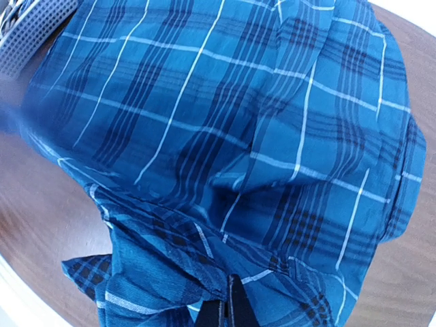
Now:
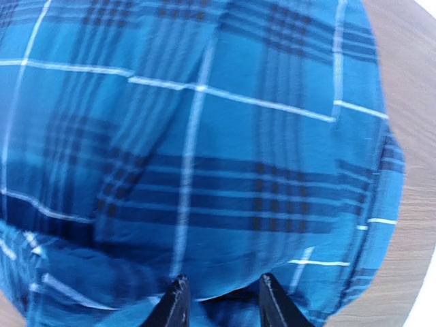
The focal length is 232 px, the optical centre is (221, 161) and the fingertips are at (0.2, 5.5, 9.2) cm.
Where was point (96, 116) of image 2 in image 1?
[252, 86]
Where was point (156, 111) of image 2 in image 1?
[289, 86]
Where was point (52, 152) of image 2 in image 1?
[220, 100]
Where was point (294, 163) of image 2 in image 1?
[355, 121]
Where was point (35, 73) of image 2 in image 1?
[208, 59]
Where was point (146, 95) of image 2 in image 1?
[284, 79]
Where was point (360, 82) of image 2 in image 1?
[394, 91]
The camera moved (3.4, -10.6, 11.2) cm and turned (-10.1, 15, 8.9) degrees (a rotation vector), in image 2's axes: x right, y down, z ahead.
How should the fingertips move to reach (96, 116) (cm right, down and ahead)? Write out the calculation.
In image 1: (252, 86)
Lens distortion: too large to triangulate
Depth ≈ 13.5 cm
Right of the camera ≈ -8.2 cm
Down from the camera ≈ -3.0 cm
From the fingertips = (right, down, depth) - fingertips = (-8.2, -3.0, 13.5) - (0.2, 5.5, 9.2) = (-8.4, -8.5, 4.3) cm
If I closed now, would that point be between the fingertips? no
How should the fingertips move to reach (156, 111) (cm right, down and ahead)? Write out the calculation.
In image 1: (289, 86)
Lens distortion: too large to triangulate
Depth ≈ 12.5 cm
Right of the camera ≈ -3.7 cm
Down from the camera ≈ -2.9 cm
From the fingertips = (right, down, depth) - fingertips = (-3.7, -2.9, 12.5) - (0.2, 5.5, 9.2) = (-3.9, -8.4, 3.3) cm
If I closed now, would that point be between the fingertips? no
